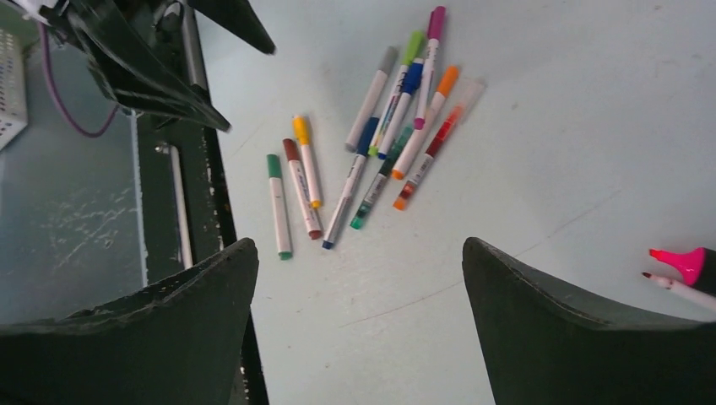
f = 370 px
Suppose the green cap @ [416, 41] was the goal and the gripper had been traveling to the left as the camera sees it. Has it overshot or stopped short?
(a) overshot
(b) stopped short
a
Viewed upside down, would the green cap @ [416, 41] look lower in the photo than the green pen @ [383, 173]?
(a) yes
(b) no
a
